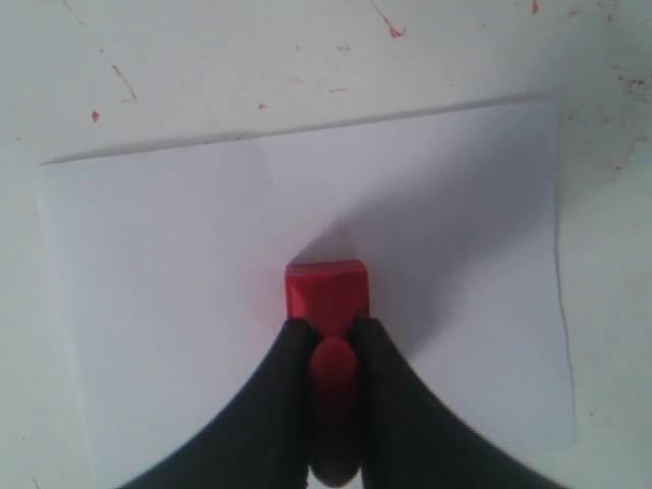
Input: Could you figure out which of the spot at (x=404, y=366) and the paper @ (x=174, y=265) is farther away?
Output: The paper @ (x=174, y=265)
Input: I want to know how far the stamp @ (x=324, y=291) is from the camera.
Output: Roughly 115 millimetres
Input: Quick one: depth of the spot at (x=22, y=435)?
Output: Roughly 129 millimetres
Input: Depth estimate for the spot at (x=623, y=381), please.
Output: Roughly 139 millimetres
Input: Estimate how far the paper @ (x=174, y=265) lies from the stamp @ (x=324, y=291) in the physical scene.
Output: Roughly 39 millimetres
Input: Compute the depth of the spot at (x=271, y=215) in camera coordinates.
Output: Roughly 126 millimetres
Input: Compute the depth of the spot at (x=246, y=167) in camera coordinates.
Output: Roughly 124 millimetres
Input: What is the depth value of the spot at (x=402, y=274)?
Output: Roughly 130 millimetres
